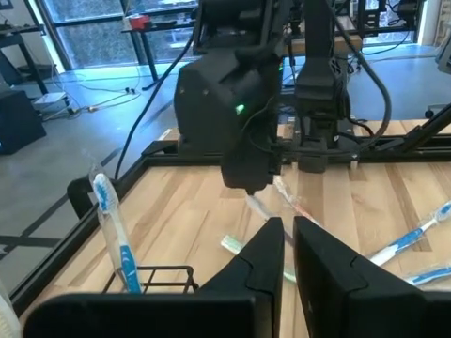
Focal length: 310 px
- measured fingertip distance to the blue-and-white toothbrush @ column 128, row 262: 20.5 centimeters
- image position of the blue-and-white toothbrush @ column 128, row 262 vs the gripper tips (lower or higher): lower
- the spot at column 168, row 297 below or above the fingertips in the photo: below
